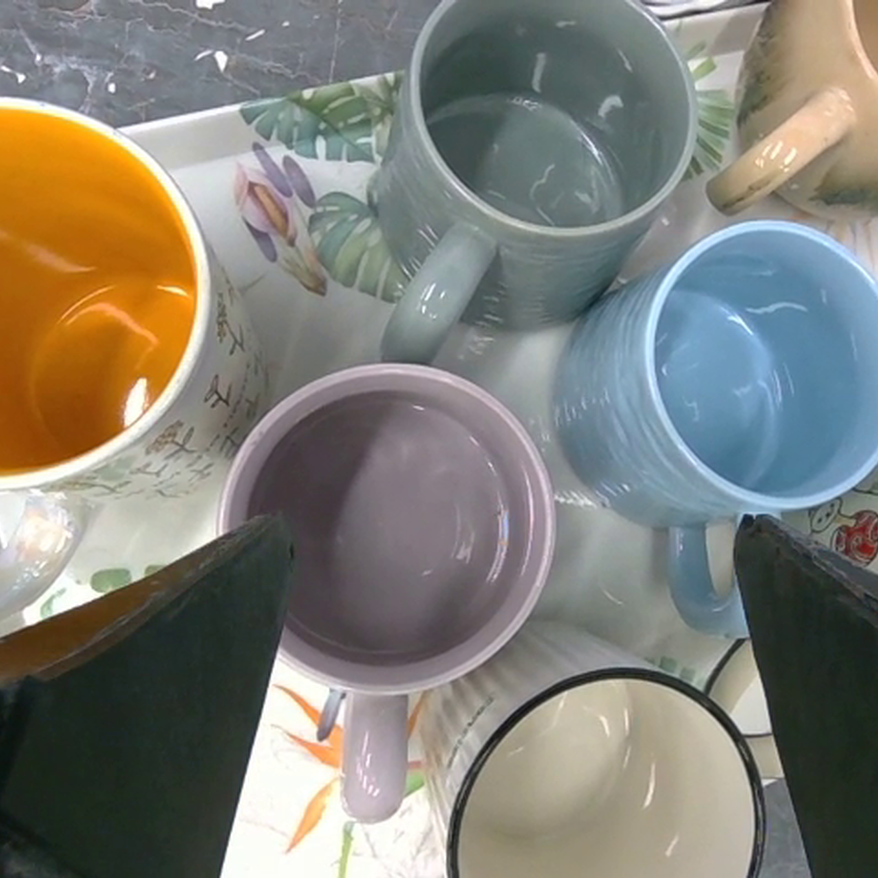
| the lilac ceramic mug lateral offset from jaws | 5 centimetres left |
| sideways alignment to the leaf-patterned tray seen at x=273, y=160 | 9 centimetres left |
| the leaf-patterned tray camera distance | 31 centimetres |
